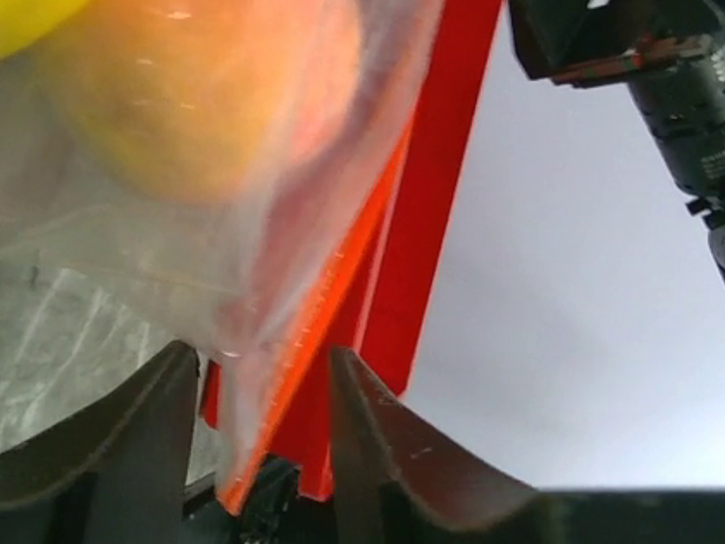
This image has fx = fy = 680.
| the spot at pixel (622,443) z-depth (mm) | 782 |
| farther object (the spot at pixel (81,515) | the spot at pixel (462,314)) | spot at pixel (462,314) |
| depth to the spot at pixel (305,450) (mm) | 329 |
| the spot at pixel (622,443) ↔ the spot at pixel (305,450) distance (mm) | 562 |
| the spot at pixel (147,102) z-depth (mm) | 116 |
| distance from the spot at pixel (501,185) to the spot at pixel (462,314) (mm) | 160 |
